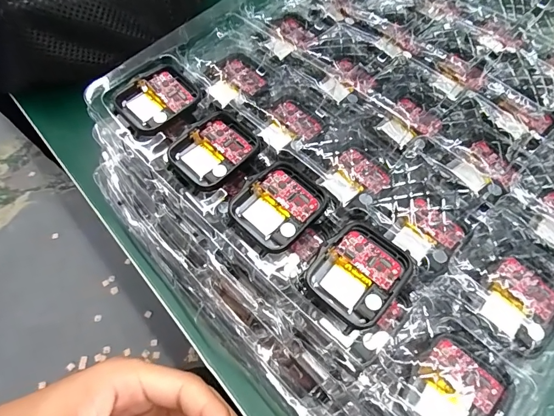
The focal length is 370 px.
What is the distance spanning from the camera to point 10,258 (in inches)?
38.98

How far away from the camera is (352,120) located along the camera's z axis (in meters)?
0.214

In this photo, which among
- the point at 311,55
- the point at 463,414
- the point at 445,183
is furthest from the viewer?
the point at 311,55

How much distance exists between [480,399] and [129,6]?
36.0 cm

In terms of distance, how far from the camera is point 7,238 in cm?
101.1

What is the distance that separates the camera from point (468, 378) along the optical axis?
160mm

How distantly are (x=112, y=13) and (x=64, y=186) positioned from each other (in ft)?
3.064

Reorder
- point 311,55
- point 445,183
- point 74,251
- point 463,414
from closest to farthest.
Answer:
point 463,414 < point 445,183 < point 311,55 < point 74,251

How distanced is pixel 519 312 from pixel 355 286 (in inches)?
3.06

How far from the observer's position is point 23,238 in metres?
1.013

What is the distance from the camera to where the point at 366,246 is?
0.580ft

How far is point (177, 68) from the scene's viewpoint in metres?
0.230

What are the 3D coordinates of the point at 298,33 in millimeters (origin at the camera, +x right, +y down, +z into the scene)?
(15, -119, 252)

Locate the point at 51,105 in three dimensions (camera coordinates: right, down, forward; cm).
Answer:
(-20.1, -9.2, 32.9)

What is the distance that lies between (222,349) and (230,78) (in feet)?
0.575

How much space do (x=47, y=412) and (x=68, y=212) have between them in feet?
3.278

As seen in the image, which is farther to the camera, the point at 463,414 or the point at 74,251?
the point at 74,251

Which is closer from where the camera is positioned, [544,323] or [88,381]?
[544,323]

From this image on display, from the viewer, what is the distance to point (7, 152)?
1130mm

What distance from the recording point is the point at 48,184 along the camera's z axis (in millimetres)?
1088

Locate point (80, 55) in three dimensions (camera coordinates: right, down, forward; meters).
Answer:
(-0.166, -0.129, 0.313)

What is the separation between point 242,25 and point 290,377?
22.3 cm

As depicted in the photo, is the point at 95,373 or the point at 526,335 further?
the point at 95,373
